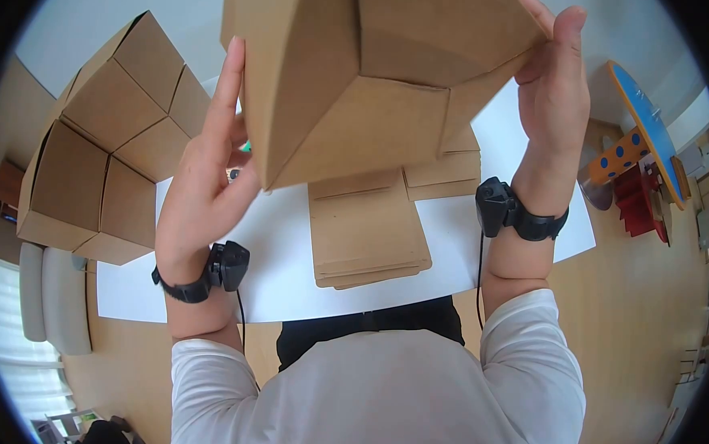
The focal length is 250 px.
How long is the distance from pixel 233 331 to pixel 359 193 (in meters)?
0.28

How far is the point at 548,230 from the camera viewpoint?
7.34 inches

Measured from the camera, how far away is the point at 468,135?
38.3 cm

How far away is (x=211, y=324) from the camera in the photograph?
26.0 centimetres

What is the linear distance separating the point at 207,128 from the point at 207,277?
0.16m

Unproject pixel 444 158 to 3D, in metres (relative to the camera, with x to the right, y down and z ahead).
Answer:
(0.150, -0.107, 0.385)

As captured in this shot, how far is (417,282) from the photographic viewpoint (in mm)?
343

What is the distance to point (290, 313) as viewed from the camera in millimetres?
336

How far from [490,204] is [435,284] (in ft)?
0.56

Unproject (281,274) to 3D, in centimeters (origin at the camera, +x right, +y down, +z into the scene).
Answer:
(-10.8, 7.7, 35.0)

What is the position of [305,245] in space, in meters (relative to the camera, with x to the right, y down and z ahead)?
(-0.072, 0.034, 0.359)

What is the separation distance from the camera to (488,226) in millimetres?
237

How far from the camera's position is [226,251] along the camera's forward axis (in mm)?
217

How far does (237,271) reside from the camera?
0.766 ft

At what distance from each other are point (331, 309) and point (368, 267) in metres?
0.08

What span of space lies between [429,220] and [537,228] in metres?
0.19

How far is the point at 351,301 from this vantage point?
0.34 meters
